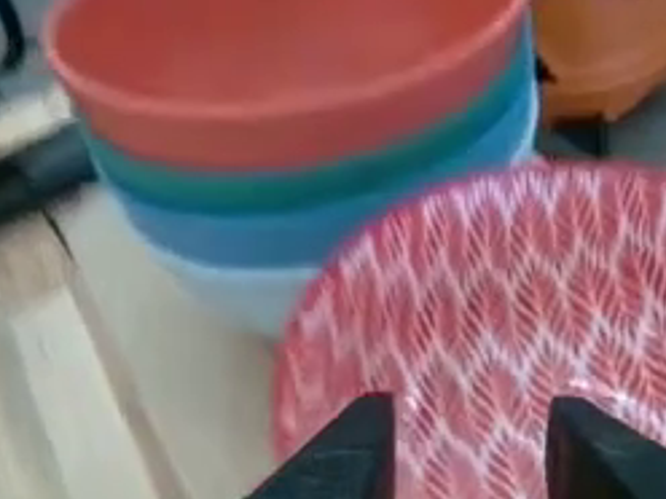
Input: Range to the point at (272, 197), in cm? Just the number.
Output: 25.5
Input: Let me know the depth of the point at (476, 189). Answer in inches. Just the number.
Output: 8.4
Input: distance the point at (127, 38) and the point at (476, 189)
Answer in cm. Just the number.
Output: 16.8
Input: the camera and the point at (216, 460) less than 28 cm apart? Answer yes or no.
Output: No
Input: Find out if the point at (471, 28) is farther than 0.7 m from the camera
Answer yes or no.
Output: No
